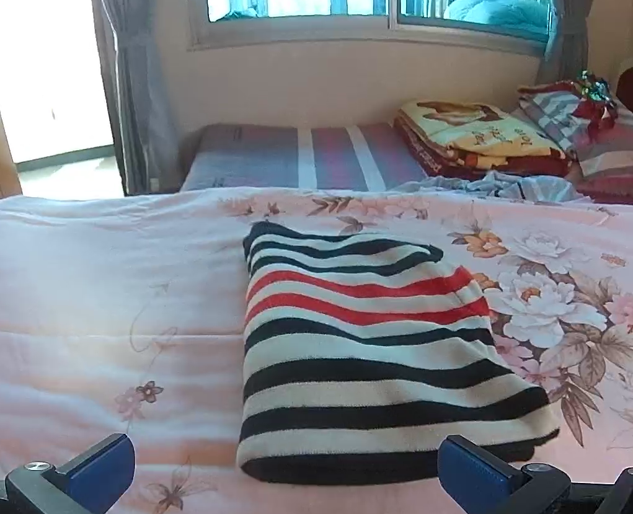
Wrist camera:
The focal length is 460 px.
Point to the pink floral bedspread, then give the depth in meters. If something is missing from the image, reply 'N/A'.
40,302, 0.45 m
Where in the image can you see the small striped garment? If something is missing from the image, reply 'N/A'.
375,358
